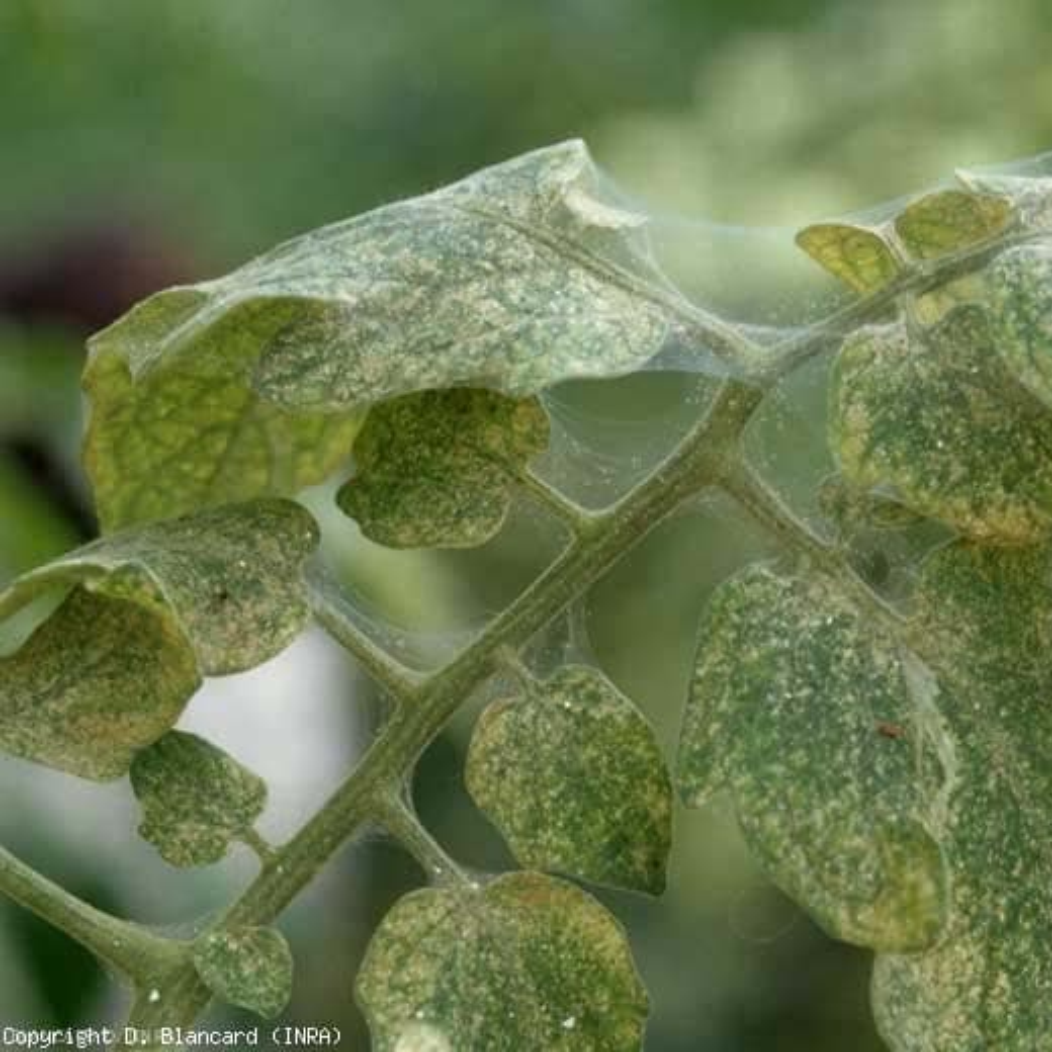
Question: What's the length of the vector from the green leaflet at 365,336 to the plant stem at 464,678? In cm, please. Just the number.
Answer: 3.3

